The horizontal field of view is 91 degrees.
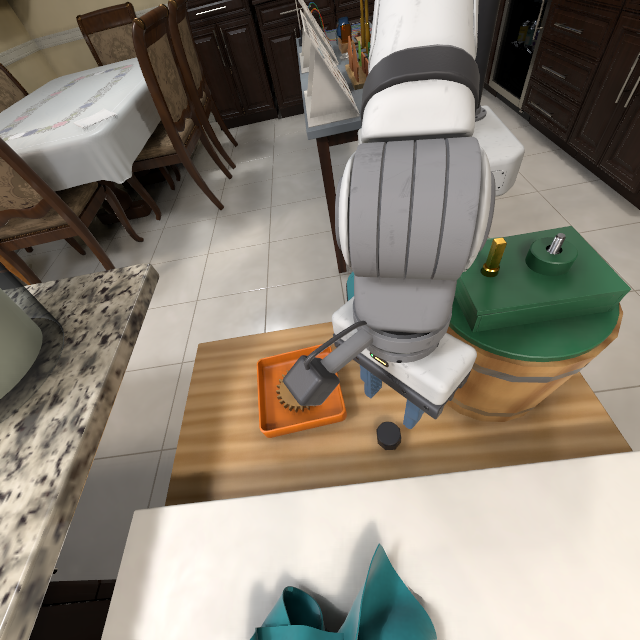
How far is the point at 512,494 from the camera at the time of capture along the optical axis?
1.057 ft

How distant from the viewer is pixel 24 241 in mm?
1727

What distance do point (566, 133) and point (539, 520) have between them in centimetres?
247.1

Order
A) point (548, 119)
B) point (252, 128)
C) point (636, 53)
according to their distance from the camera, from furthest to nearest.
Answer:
1. point (252, 128)
2. point (548, 119)
3. point (636, 53)

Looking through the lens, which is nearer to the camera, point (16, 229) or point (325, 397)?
point (325, 397)

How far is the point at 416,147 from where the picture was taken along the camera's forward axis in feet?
0.483

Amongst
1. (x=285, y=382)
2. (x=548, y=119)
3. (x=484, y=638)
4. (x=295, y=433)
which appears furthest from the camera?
(x=548, y=119)

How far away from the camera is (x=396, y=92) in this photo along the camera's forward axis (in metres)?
0.152

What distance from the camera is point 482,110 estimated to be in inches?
31.62

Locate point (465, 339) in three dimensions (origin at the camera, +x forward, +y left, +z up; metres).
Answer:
(0.316, -0.146, -0.020)

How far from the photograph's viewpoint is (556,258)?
0.289m

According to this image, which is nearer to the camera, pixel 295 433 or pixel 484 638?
pixel 484 638

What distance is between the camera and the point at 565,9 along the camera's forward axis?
180.2cm

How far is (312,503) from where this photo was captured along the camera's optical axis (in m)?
0.348

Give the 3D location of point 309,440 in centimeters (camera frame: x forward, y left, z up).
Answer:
(45.1, 1.5, -17.2)

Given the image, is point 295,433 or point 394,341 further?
point 295,433

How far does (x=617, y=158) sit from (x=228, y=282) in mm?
2178

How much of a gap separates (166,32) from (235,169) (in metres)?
0.971

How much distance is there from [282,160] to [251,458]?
2.788m

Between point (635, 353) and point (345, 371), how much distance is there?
53.28 inches

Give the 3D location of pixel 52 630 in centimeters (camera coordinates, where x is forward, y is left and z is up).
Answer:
(35.5, 30.1, -34.9)

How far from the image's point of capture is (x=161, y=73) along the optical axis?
1826 mm

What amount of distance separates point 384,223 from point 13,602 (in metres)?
0.408
